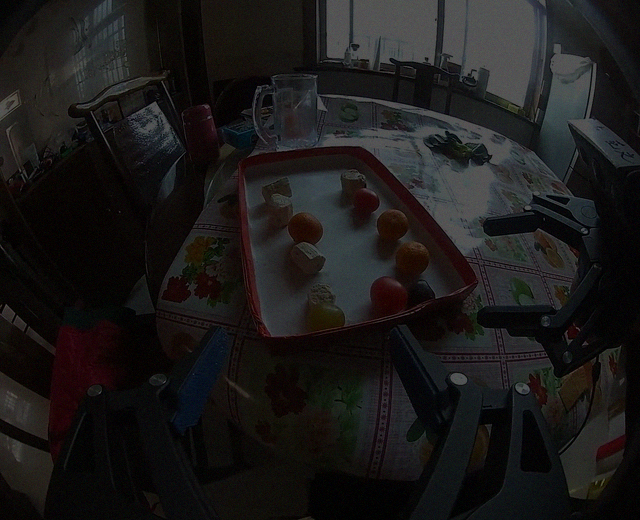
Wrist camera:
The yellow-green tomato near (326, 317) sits 176 millimetres from the camera.
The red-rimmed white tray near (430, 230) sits 259 millimetres from the camera.
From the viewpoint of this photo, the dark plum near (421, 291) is 197 millimetres away.
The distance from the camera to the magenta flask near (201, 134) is 437 millimetres.
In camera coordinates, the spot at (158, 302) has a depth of 235 millimetres.
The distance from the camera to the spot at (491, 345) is 180 millimetres.
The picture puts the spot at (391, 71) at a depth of 1266 millimetres.
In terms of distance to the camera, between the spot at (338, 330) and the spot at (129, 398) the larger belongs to the spot at (338, 330).
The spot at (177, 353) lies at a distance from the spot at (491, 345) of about 311 millimetres.
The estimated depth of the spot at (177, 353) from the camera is 214 millimetres.
